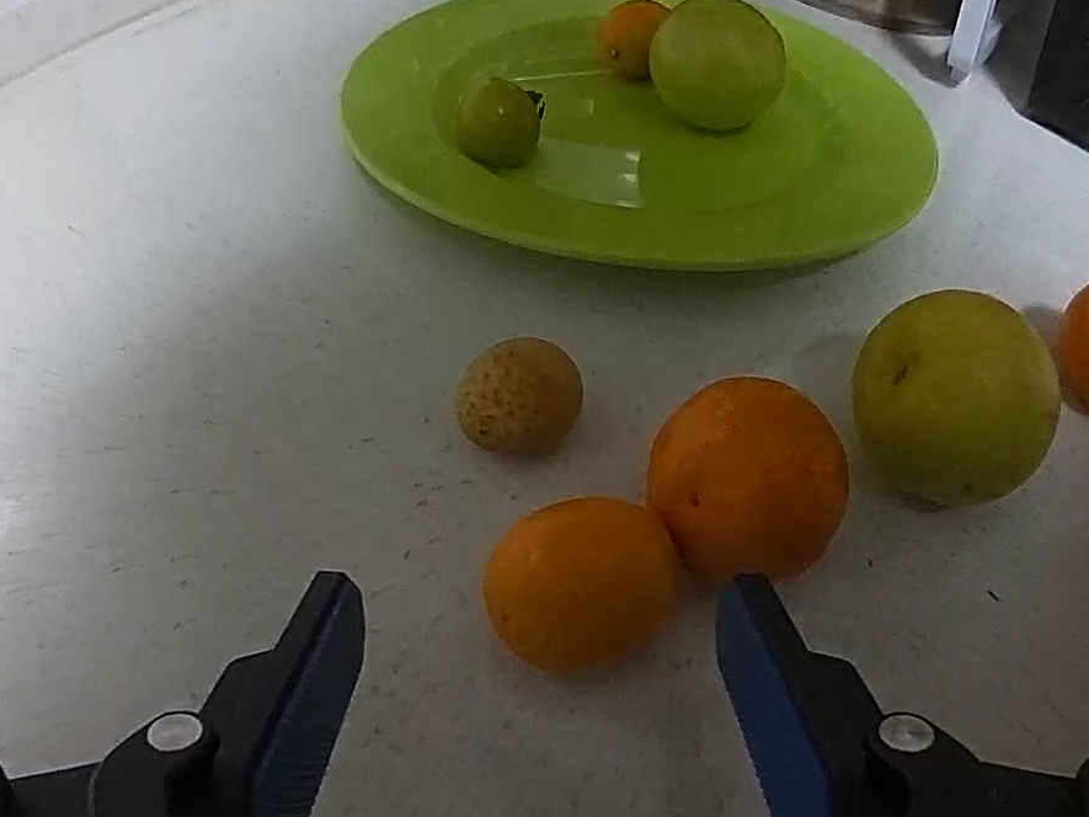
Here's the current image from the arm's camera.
> Suppose the robot spins its wrist half a turn around the camera's viewing axis. Would the small brown speckled fruit at pixel (517, 399) then appear left or right of the small green fruit at pixel (715, 49)?
right
> Sorting the small brown speckled fruit at pixel (517, 399) and the small green fruit at pixel (715, 49) by pixel x in ascending order, which comes first, the small brown speckled fruit at pixel (517, 399) or the small green fruit at pixel (715, 49)?
the small brown speckled fruit
> A scanner reads this picture one horizontal line at a time, beginning with the bottom line. Which of the small green fruit at pixel (715, 49) or the small brown speckled fruit at pixel (517, 399) does it reach first?
the small brown speckled fruit
> If paint floods the photo upward from the bottom, does the small brown speckled fruit at pixel (517, 399) stay clear of it longer than the small green fruit at pixel (715, 49)?
no
